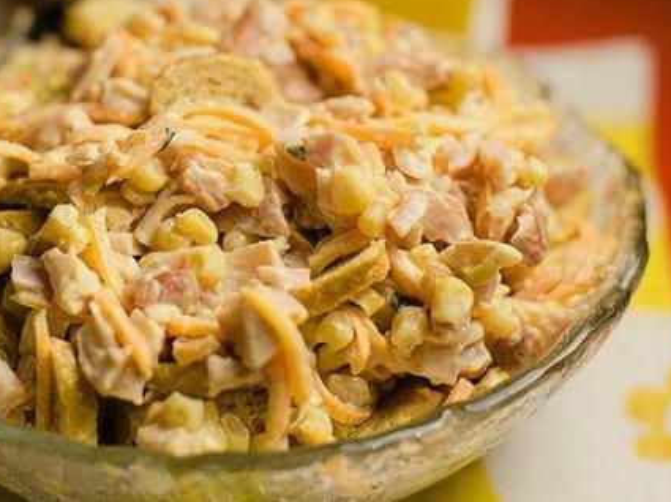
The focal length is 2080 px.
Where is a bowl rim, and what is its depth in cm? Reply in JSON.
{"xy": [212, 461], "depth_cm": 39.5}
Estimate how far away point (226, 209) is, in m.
0.44
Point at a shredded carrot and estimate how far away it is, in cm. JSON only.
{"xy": [41, 371], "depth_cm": 41.3}
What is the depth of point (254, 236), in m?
0.43
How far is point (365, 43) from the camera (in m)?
0.51
